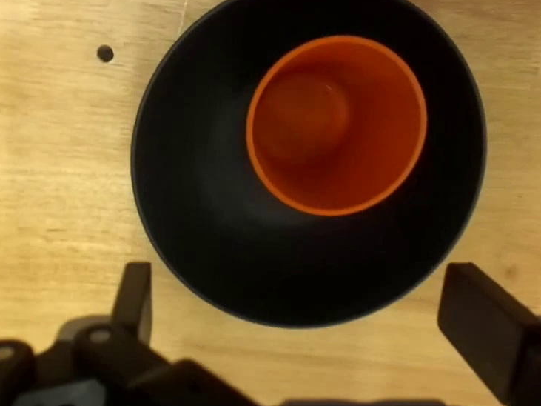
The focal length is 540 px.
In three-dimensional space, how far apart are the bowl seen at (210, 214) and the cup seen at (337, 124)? 3.6 inches
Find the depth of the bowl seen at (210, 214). 12.7 inches
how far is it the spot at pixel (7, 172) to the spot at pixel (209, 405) 11.0 inches
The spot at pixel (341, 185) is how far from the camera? 10.9 inches
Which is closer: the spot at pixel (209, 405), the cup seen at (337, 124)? the spot at pixel (209, 405)
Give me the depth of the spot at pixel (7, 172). 12.4 inches
